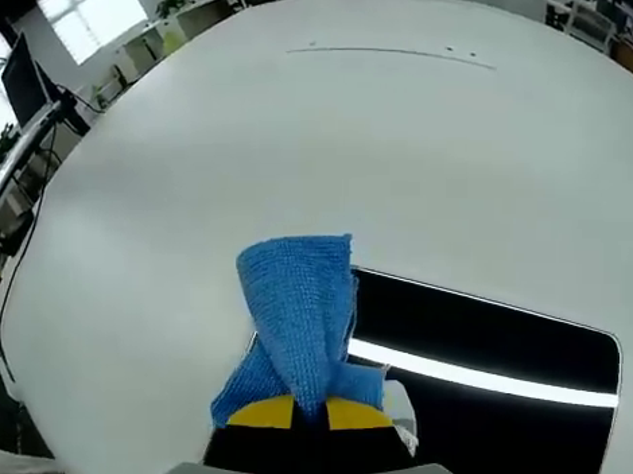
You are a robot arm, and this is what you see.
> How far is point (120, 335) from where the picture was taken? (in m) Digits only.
0.164
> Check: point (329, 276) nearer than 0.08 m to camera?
no
